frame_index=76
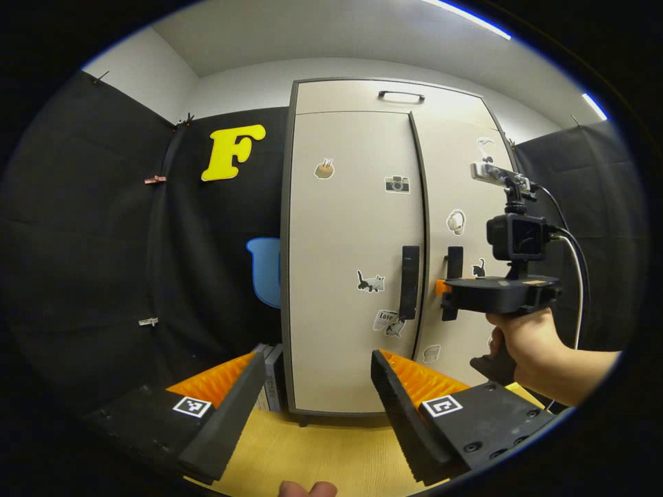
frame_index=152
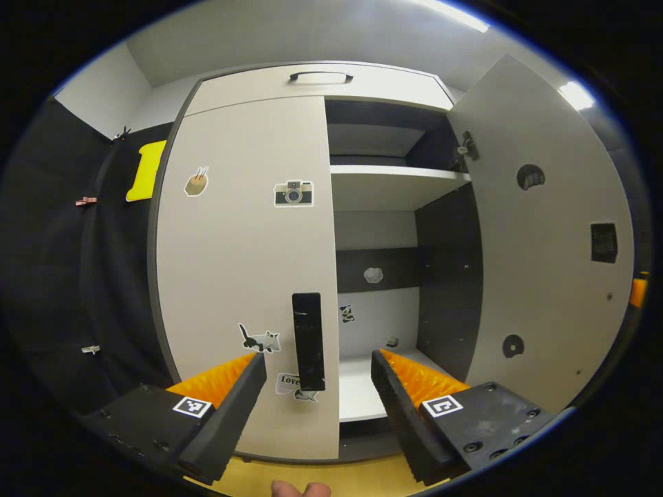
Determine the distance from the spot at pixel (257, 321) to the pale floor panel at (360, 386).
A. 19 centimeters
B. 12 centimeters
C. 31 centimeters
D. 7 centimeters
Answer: C. 31 centimeters
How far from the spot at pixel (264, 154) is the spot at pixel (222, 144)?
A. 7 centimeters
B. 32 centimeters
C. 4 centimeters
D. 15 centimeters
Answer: A. 7 centimeters
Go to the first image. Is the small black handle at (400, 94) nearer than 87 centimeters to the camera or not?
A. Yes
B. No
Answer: A. Yes
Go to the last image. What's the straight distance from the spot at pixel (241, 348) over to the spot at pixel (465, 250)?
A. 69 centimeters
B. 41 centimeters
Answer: B. 41 centimeters
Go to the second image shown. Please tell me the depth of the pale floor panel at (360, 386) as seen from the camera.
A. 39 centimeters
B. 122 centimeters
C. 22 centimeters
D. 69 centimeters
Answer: A. 39 centimeters
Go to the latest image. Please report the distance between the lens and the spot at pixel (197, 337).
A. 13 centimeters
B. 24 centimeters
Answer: B. 24 centimeters
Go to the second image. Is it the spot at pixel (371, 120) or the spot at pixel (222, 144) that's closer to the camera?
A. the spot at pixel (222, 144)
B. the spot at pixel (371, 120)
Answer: A. the spot at pixel (222, 144)
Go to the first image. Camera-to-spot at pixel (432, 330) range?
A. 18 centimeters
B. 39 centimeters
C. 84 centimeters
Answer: B. 39 centimeters
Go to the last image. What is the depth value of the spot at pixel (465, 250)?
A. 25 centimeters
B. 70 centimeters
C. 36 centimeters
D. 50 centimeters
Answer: C. 36 centimeters
